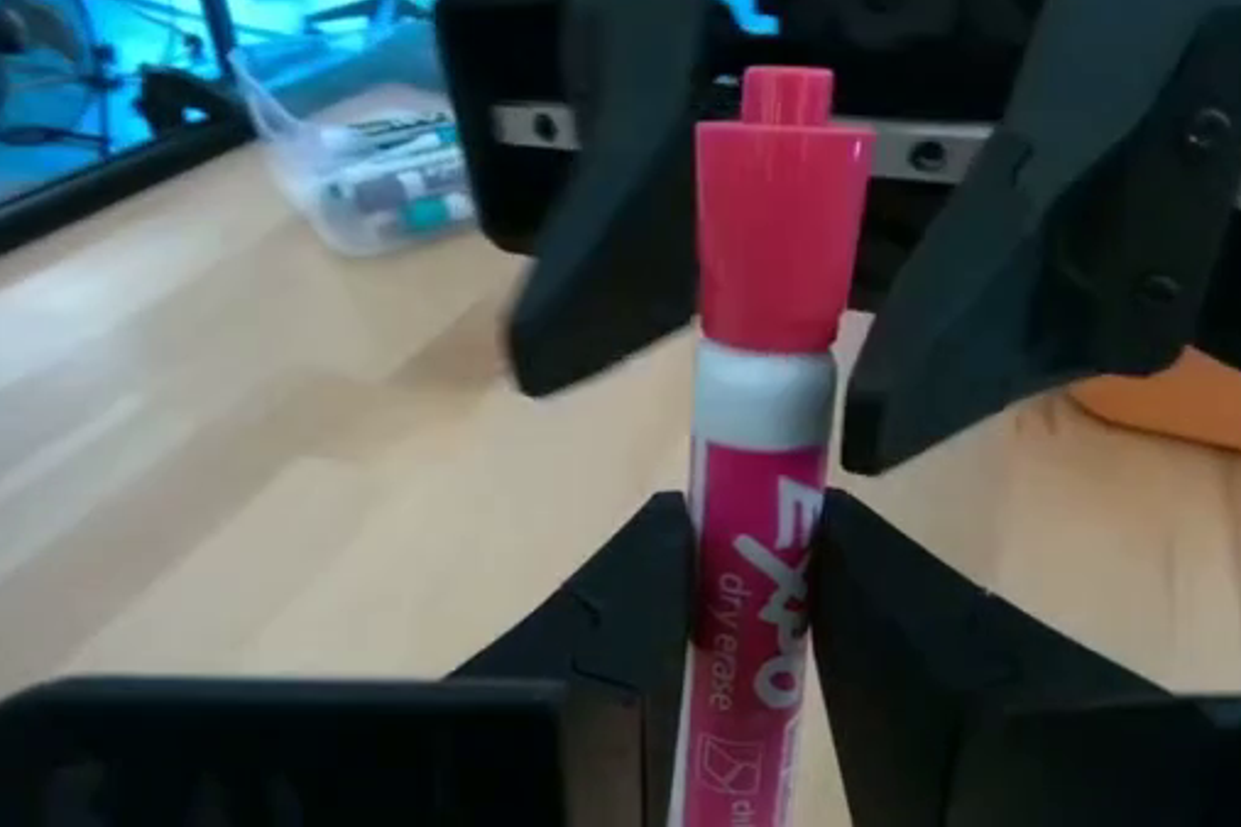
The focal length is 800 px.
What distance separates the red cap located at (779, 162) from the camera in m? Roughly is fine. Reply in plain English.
The red cap located at (779, 162) sits about 0.08 meters away.
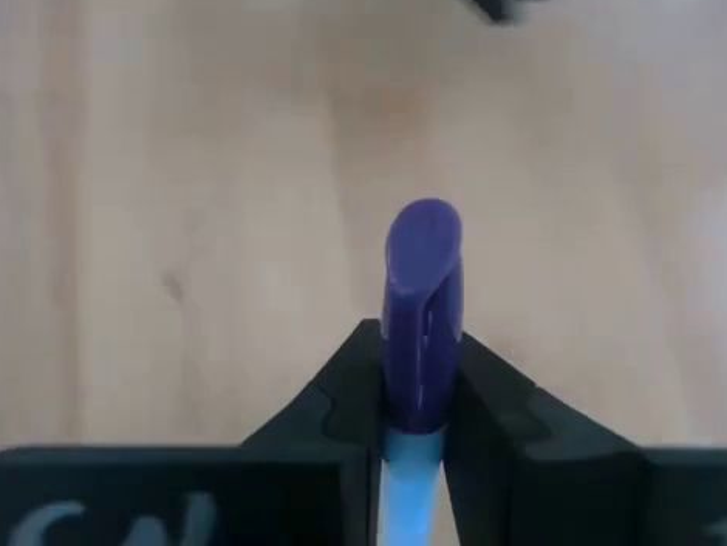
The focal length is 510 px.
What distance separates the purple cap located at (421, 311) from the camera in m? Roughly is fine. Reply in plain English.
The purple cap located at (421, 311) sits about 0.07 meters away.
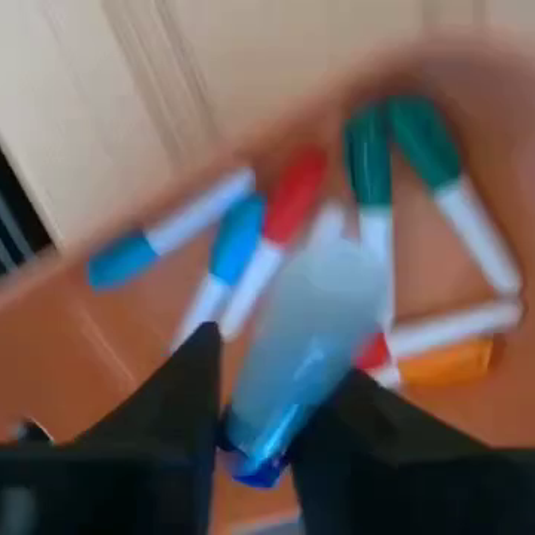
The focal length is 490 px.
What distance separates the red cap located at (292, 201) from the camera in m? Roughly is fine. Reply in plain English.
The red cap located at (292, 201) sits about 0.19 meters away.
